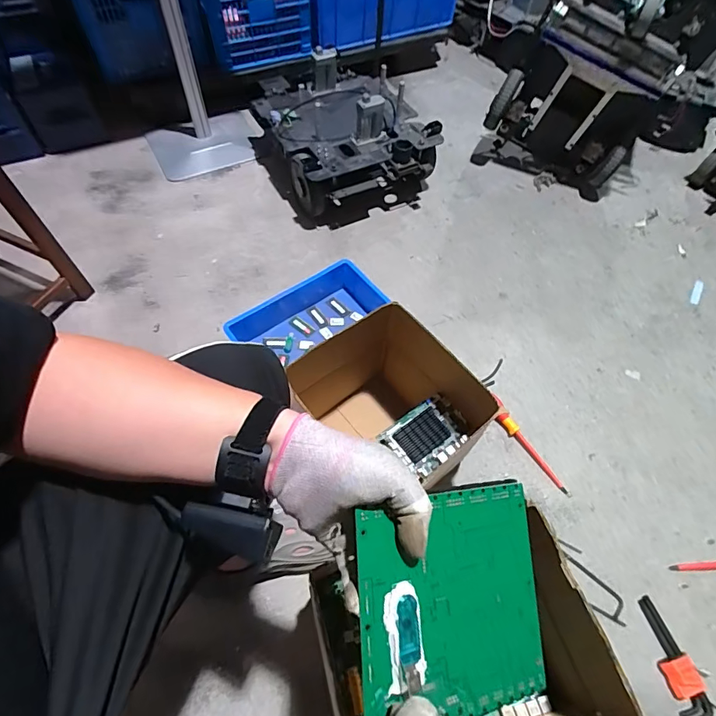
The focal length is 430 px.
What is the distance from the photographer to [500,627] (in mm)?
334

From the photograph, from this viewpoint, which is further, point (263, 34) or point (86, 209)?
point (263, 34)

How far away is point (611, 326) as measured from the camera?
1.106 m

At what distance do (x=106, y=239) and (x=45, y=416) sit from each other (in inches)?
41.09

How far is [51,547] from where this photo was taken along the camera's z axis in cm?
35.0

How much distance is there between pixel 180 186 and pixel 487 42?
1607mm

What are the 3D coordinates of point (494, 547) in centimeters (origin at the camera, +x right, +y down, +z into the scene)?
(10.4, 14.5, 34.0)

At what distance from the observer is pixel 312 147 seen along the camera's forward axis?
1.180 meters

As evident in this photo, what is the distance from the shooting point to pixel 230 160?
1.374m

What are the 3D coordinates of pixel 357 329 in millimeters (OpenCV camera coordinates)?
(-2, -50, 733)

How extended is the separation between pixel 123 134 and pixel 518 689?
1727 mm

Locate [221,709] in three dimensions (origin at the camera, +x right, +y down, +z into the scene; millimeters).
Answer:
(-212, 542, 687)

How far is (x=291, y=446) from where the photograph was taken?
0.302 m

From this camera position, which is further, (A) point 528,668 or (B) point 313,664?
(B) point 313,664

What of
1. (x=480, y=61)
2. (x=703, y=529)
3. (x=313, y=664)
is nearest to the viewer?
(x=313, y=664)

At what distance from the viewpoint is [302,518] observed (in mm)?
313

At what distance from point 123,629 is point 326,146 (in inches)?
46.80

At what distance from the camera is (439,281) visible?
117.0 cm

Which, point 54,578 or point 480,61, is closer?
point 54,578

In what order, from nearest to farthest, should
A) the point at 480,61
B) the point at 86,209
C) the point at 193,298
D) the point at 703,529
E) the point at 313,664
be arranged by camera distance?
the point at 313,664 → the point at 703,529 → the point at 193,298 → the point at 86,209 → the point at 480,61

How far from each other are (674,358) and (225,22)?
1636 mm

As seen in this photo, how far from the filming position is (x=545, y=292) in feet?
3.799

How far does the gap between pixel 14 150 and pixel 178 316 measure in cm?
79.4
